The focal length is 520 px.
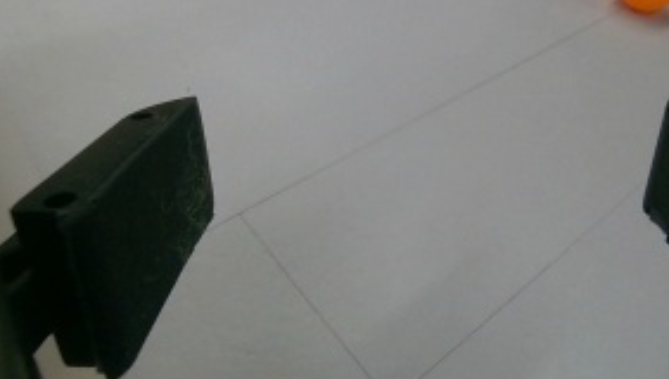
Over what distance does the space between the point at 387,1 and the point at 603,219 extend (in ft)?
0.62

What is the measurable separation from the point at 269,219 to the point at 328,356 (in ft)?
0.20

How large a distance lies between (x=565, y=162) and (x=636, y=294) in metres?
0.07

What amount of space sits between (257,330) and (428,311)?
57 mm

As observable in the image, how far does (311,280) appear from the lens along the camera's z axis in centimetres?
18.6

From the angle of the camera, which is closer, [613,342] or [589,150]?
[613,342]

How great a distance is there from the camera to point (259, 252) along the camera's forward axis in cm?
19.5

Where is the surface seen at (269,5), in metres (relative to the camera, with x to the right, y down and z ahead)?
(-0.038, -0.110, 0.310)

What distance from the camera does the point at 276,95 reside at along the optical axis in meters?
0.25

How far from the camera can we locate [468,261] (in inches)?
7.47

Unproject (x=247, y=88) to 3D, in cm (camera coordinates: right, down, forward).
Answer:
(-4.2, -5.0, 25.8)

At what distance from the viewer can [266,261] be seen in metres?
0.19

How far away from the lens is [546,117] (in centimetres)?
24.2

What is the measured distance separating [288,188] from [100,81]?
119 mm

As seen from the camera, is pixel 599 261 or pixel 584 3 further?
pixel 584 3

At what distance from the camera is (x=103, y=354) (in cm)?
7.4

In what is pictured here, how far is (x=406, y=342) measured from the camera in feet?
0.56

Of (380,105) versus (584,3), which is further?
(584,3)

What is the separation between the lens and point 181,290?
18.6 cm

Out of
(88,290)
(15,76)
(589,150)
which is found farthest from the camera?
(15,76)

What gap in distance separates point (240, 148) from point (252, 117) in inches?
0.81

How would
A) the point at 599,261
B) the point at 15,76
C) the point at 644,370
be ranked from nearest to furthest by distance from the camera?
1. the point at 644,370
2. the point at 599,261
3. the point at 15,76

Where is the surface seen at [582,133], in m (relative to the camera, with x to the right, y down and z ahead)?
(0.119, -0.027, 0.234)
